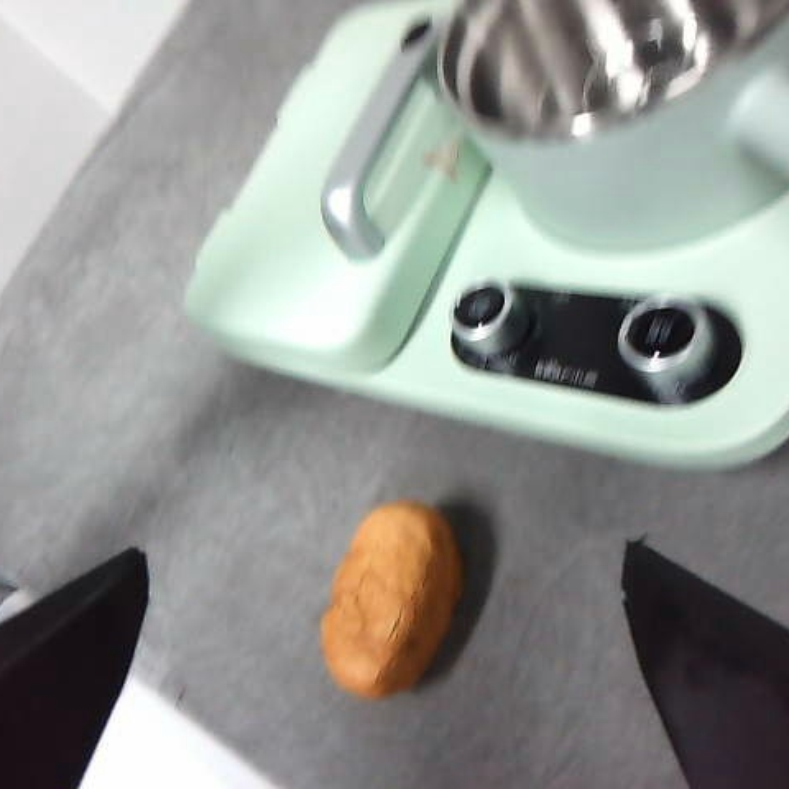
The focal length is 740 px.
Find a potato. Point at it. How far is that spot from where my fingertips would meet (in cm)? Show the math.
Where the fingertips would meet: at (390, 570), depth ≈ 12.3 cm
Potato: at (393, 599), depth ≈ 33.8 cm
Forward = object depth - fingertip depth = 33.8 - 12.3 = 21.5 cm
Right of the fingertips ≈ 0.3 cm
Down from the fingertips ≈ 6.5 cm
Straight-line distance = sqrt(forward^2 + right^2 + down^2) = sqrt(21.5^2 + 0.3^2 + 6.5^2) = 22.5 cm
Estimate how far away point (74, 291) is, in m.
0.75
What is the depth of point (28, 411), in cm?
69.5
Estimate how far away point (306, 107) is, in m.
0.48
